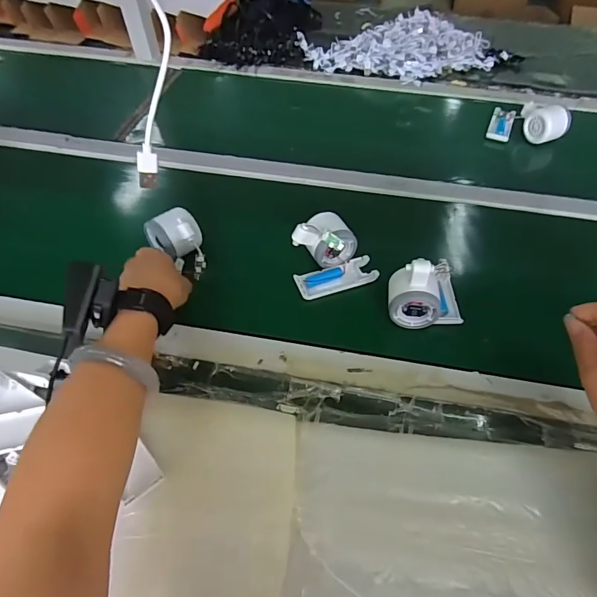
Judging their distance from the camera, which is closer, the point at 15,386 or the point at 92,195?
the point at 15,386

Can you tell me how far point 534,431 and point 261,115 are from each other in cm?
72.7

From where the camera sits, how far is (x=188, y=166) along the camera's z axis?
60.9 cm

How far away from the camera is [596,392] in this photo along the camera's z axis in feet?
0.996

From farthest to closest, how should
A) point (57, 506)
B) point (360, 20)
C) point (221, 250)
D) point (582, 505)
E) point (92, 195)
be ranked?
1. point (360, 20)
2. point (92, 195)
3. point (221, 250)
4. point (582, 505)
5. point (57, 506)

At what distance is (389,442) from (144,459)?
230 mm

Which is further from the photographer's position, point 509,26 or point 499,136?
point 509,26

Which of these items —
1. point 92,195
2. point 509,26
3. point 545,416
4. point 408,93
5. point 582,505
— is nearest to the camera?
point 582,505

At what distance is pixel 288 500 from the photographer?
36.2 cm

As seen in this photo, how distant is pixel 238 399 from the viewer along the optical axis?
0.423 m

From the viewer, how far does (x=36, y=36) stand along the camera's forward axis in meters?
1.011

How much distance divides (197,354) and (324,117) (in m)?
0.577

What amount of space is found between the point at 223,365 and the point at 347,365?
137 mm

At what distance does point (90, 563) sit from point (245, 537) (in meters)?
0.142

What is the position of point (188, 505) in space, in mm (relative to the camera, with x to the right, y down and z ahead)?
(-96, 181, 356)

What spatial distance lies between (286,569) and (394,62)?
918mm

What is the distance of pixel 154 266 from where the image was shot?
44.7 centimetres

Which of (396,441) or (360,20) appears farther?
(360,20)

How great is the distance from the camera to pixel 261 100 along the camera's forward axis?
2.739ft

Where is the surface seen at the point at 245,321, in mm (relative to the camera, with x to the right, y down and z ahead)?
(-84, 37, 647)

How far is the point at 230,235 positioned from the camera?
635mm

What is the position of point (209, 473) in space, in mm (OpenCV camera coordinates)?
(-82, 161, 373)

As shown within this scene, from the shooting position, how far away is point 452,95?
84.2 cm
